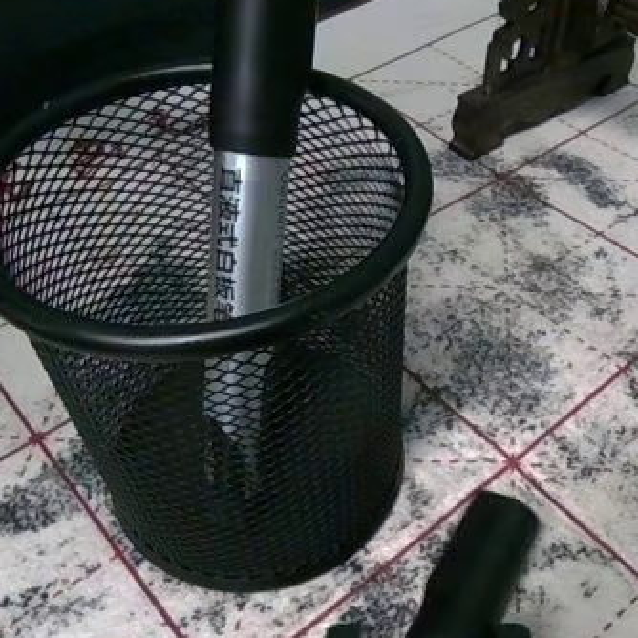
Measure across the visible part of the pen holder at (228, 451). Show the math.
Real size: about 12.1 cm
Edges: (173, 573), (199, 67)
Apparent size = sqrt((199 - 173)^2 + (573 - 67)^2) = 507 px
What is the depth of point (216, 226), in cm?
16.4
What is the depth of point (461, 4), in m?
0.388
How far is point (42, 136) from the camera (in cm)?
15.8
